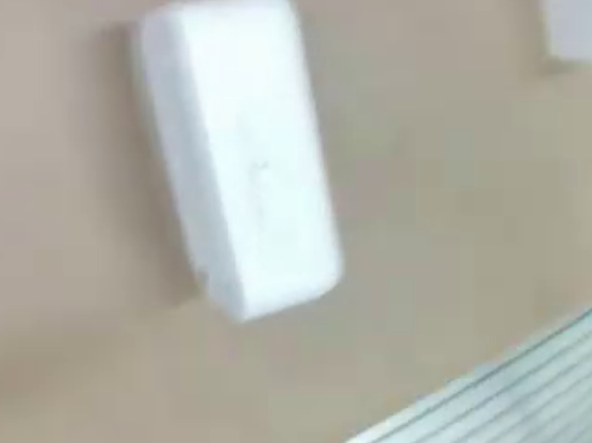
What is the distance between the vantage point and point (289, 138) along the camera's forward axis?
0.872 feet

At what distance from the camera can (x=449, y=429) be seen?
60.9 centimetres

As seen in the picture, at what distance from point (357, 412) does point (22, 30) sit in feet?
0.947

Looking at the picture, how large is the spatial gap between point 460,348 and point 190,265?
0.676 ft

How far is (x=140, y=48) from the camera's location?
0.300 meters

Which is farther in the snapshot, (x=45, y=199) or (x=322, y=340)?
(x=322, y=340)

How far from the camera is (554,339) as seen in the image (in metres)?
0.663

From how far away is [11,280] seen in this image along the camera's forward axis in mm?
285

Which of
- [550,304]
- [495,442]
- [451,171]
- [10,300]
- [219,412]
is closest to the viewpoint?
[10,300]

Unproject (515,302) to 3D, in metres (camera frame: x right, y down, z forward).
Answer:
(0.158, 0.056, 0.456)

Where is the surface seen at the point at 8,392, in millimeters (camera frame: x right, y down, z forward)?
(-139, 78, 290)

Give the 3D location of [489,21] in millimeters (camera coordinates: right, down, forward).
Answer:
(122, -132, 404)

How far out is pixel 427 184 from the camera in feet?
1.302

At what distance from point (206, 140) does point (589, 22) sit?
280 mm

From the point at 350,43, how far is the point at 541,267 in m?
0.227

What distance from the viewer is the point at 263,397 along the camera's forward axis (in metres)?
0.362

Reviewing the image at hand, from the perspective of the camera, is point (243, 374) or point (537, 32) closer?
point (243, 374)

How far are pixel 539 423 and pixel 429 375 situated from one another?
338mm

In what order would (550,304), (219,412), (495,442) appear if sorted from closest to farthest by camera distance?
(219,412), (550,304), (495,442)

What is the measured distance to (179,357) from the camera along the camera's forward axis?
0.333 meters

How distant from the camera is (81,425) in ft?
1.019

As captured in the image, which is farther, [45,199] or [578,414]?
[578,414]

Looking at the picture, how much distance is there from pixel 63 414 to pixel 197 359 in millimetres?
76
